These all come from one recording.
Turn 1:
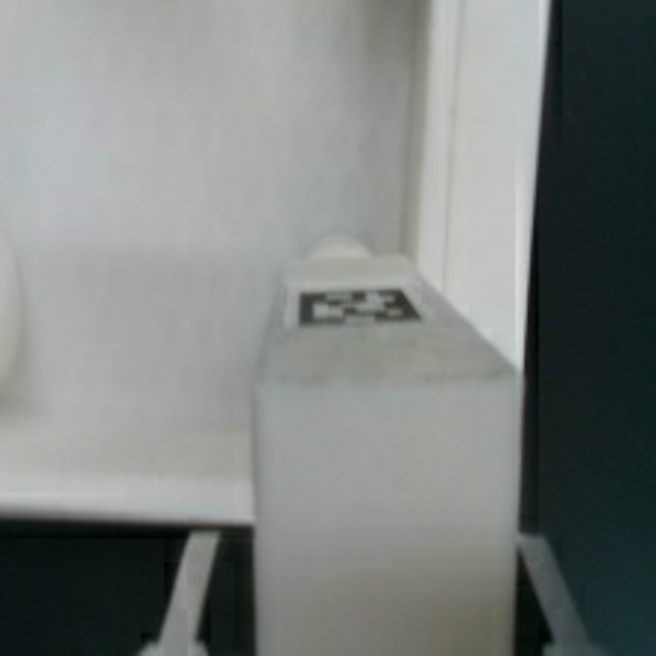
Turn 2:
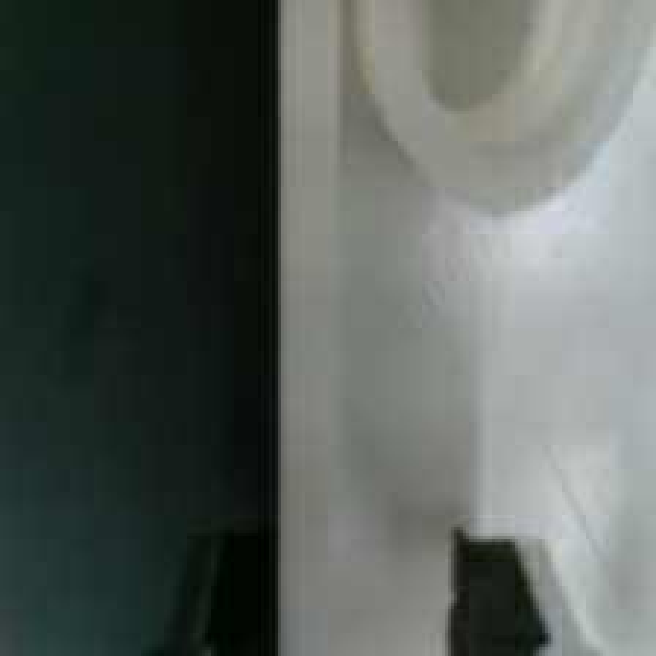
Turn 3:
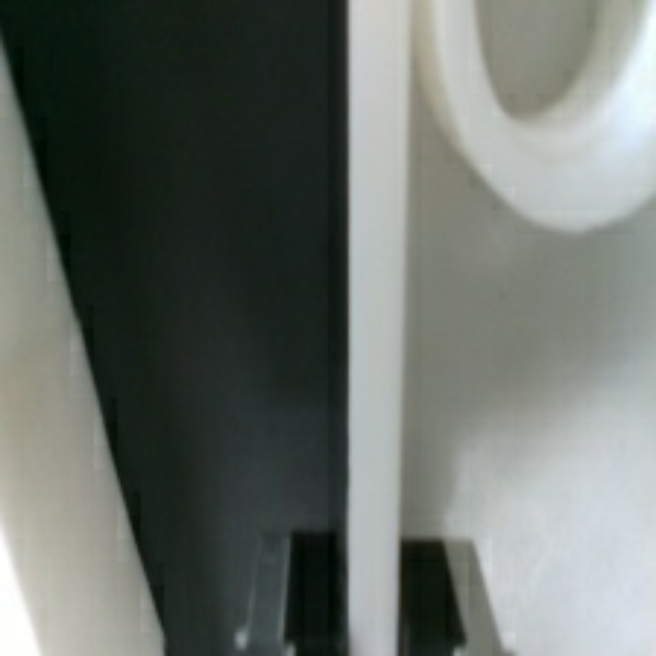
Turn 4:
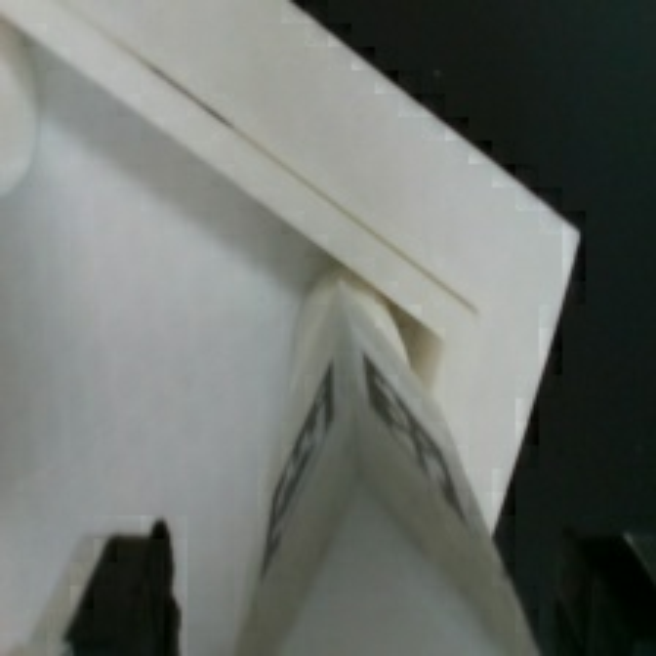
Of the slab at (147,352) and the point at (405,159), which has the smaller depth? The point at (405,159)
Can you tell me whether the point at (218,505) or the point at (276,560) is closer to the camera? The point at (276,560)
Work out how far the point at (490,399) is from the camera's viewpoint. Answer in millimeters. Roughly 125 mm
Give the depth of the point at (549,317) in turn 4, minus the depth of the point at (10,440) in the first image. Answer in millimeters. -20 mm
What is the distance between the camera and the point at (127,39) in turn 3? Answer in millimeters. Roughly 93 mm
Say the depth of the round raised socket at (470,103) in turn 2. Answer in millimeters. Roughly 81 mm
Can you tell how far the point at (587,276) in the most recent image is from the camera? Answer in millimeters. Roughly 152 mm
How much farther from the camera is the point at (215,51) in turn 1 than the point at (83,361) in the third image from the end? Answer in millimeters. 50 mm
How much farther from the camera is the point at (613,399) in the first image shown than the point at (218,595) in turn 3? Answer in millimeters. 32 mm
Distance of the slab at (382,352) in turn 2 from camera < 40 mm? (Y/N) N
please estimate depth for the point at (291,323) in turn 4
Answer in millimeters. Roughly 148 mm
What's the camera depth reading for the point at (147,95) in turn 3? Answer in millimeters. Roughly 95 mm
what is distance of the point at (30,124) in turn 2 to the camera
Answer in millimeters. Roughly 82 mm
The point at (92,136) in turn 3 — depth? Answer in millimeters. Roughly 97 mm
